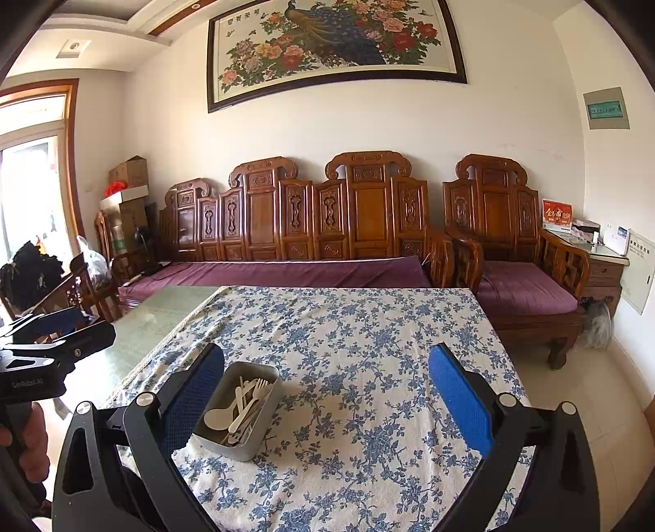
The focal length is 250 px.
Input: How far does the spot at (311, 244) lie from the point of view of this shot, in metres? Return JSON.
Output: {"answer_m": 1.58}
Input: farther from camera: the spot at (388, 133) or the spot at (328, 367)? Return JSON.
Output: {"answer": "spot at (388, 133)"}
Input: Depth of the spot at (238, 260) from the viewer, in metres? Return JSON.
Output: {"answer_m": 1.71}
Input: How far is the spot at (364, 142) from me, looking through this camera, in metres? Return JSON.
Output: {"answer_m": 1.42}
Input: distance camera the spot at (434, 110)
In metres, please. Return JSON.
Output: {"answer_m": 1.24}
Input: What's the depth to the spot at (288, 99), in metres? Return JSON.
Output: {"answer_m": 1.40}
